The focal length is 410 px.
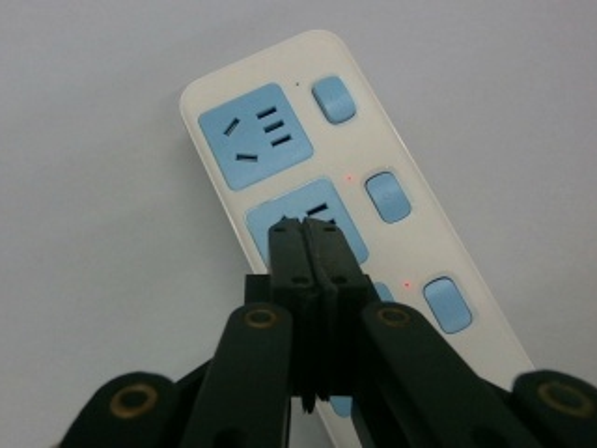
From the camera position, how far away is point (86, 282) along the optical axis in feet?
0.541

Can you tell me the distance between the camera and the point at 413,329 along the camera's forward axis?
0.232ft

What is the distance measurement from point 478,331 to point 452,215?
0.056 meters

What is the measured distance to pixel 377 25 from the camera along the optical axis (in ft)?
0.648

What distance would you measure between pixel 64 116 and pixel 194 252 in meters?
0.091

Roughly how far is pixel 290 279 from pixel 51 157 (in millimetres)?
151

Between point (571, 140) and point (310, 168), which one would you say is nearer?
point (310, 168)

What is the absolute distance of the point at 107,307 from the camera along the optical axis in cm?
16.3

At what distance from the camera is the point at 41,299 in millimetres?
163

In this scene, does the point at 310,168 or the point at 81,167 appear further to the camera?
the point at 81,167

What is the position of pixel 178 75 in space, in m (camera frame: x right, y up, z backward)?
(-0.057, 0.070, -0.188)

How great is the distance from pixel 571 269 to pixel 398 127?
0.093 meters

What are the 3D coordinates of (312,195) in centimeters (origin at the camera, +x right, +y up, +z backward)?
(0.5, 1.0, -14.7)

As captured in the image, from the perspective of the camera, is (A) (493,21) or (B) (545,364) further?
(A) (493,21)

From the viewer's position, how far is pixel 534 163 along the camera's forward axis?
0.185 metres

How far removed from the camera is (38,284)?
16.4cm

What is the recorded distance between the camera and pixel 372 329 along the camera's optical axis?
70 mm

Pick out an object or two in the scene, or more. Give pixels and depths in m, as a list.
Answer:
- power strip (284, 140): 0.153 m
